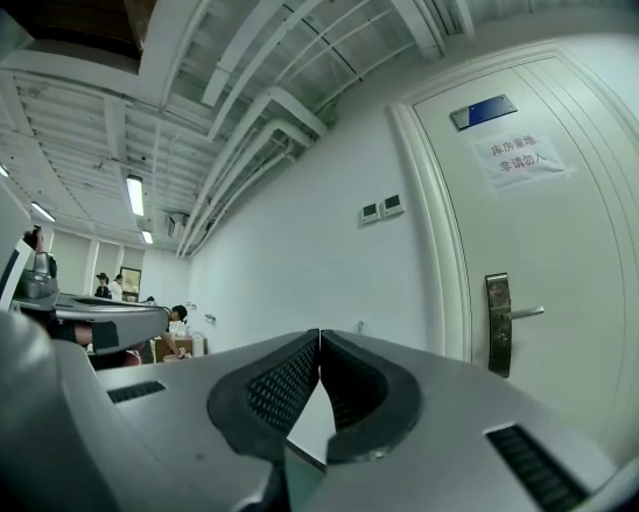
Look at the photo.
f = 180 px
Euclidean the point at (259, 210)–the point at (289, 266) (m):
0.87
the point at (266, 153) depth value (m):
1.57
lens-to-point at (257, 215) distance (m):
1.77
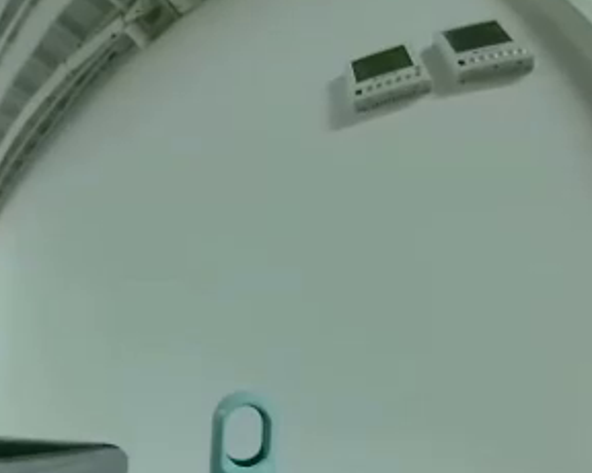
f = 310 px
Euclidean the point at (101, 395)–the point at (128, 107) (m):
0.73
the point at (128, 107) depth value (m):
0.76
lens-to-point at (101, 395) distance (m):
0.35
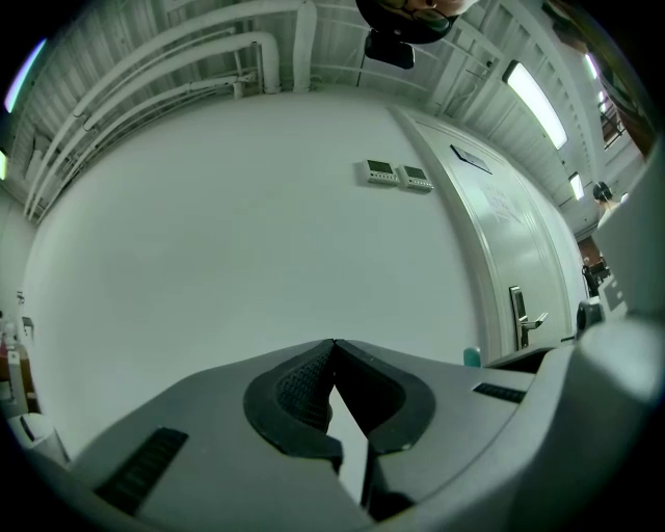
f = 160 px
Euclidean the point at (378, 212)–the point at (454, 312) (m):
0.27
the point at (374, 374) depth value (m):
0.07
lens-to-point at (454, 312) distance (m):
0.28
